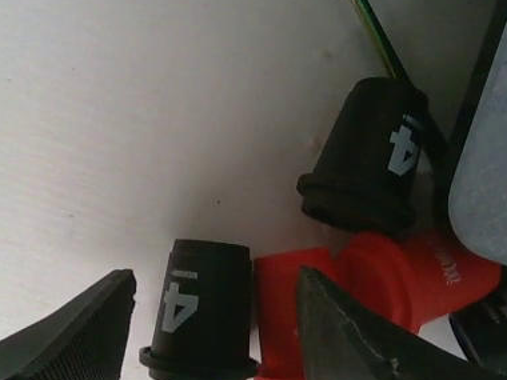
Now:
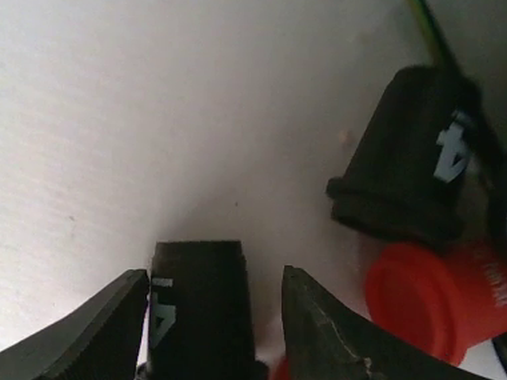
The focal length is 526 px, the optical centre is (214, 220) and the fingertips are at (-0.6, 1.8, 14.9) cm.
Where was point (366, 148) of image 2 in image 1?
[331, 148]
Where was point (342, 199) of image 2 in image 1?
[311, 193]
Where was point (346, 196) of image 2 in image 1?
[314, 191]
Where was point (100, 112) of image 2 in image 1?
[98, 122]
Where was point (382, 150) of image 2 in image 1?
[344, 149]
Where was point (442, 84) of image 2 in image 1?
[394, 92]
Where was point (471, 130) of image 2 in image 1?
[419, 132]
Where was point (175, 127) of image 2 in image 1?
[164, 134]
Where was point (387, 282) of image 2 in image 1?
[354, 267]
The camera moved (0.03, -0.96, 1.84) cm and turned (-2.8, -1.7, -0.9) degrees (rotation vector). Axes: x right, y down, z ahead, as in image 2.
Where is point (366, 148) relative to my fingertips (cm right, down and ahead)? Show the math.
In image 1: (331, 148)
Lens distortion: small
With the camera's turn undone = (331, 148) rotated by (2.8, 1.7, 0.9) degrees = (350, 123)
Shift in y = 123 − 148 = -25 px
Pixels from centre = 123 − 220 = -97 px
Depth = (focal length × move down − pixels from centre × move ahead) / shift = (526 × (-0.96) − (-97) × 1.84) / (-25) = (-504.96 − (-178.48)) / (-25) = -326.48 / (-25) = 13.1 cm
Right of the camera = (x − centre x) × depth / focal length = (366 − 214) × 13.1 / 526 = 3.8 cm
Down from the camera = (y − centre y) × depth / focal length = (148 − 220) × 13.1 / 526 = -1.8 cm
From the fingertips = (right, down, depth) − fingertips = (3.8, -1.8, 13.1) − (-0.6, 1.8, 14.9) = (4.4, -3.6, -1.8) cm
If I closed now, would that point be between the fingertips? no
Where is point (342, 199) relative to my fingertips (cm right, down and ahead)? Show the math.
In image 1: (311, 193)
Lens distortion: small
With the camera's turn undone = (311, 193) rotated by (2.8, 1.7, 0.9) degrees = (328, 169)
Shift in y = 169 − 199 = -30 px
Pixels from centre = 169 − 220 = -51 px
Depth = (focal length × move down − pixels from centre × move ahead) / shift = (526 × (-0.96) − (-51) × 1.84) / (-30) = (-504.96 − (-93.84)) / (-30) = -411.12 / (-30) = 13.7 cm
Right of the camera = (x − centre x) × depth / focal length = (342 − 214) × 13.7 / 526 = 3.3 cm
Down from the camera = (y − centre y) × depth / focal length = (199 − 220) × 13.7 / 526 = -0.5 cm
From the fingertips = (right, down, depth) − fingertips = (3.3, -0.5, 13.7) − (-0.6, 1.8, 14.9) = (3.9, -2.3, -1.2) cm
If I closed now, would that point be between the fingertips? no
